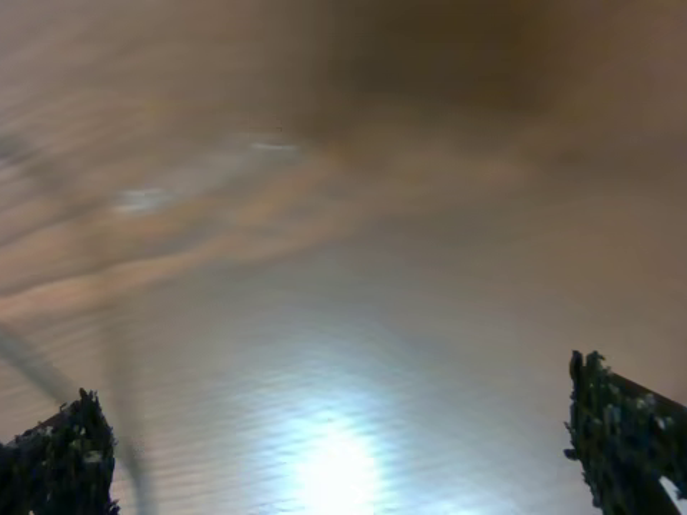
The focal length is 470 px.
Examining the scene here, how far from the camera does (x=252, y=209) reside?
0.690 feet

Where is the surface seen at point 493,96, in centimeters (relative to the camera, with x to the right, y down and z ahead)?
(6.1, -6.5, 19.1)

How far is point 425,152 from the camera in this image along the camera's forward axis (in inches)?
7.75

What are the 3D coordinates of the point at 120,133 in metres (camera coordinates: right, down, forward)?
(-0.106, -0.059, 0.215)

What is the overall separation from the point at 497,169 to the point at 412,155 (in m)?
0.035

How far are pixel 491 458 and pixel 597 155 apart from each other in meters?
0.135

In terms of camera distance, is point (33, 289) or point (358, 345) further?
point (33, 289)

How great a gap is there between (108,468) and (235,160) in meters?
0.144

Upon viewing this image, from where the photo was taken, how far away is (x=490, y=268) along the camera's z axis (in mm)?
198

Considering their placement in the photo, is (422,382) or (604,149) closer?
(604,149)

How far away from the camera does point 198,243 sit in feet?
0.708

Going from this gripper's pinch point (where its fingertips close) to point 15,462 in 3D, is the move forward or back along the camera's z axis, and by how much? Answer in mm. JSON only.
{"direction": "back", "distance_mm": 28}

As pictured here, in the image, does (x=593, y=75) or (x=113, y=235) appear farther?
(x=113, y=235)

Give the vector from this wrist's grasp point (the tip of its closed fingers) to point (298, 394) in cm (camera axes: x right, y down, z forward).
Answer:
(-1.7, 3.0, 12.2)

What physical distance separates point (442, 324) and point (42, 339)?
20.3 centimetres

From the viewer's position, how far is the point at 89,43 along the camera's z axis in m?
0.213

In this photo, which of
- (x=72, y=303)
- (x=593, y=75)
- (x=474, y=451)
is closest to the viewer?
(x=593, y=75)

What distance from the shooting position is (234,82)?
0.673 feet

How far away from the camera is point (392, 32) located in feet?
0.635

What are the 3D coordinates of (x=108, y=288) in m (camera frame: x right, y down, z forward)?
(-0.117, 0.015, 0.225)

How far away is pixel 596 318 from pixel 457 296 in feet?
0.183

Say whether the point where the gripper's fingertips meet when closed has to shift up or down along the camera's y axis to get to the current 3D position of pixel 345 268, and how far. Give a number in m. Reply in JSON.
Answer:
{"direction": "up", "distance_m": 0.030}

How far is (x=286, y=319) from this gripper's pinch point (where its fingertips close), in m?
0.121

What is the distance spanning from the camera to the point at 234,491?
0.227 m

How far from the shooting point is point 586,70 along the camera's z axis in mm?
185

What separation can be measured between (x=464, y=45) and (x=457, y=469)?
182 millimetres

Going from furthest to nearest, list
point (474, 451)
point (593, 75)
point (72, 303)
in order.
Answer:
1. point (72, 303)
2. point (474, 451)
3. point (593, 75)
